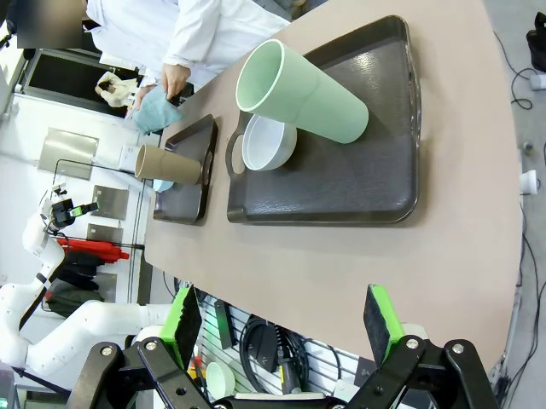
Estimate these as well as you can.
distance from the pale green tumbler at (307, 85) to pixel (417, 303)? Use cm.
Approximately 26.1 centimeters
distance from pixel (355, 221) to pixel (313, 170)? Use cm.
Approximately 11.9 centimeters
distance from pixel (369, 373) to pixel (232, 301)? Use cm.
Approximately 29.1 centimeters
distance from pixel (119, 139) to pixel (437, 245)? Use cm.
Approximately 444.8 centimeters
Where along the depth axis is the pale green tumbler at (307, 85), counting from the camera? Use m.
Approximately 0.303 meters
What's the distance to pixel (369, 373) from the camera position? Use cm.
Approximately 46.2 centimeters
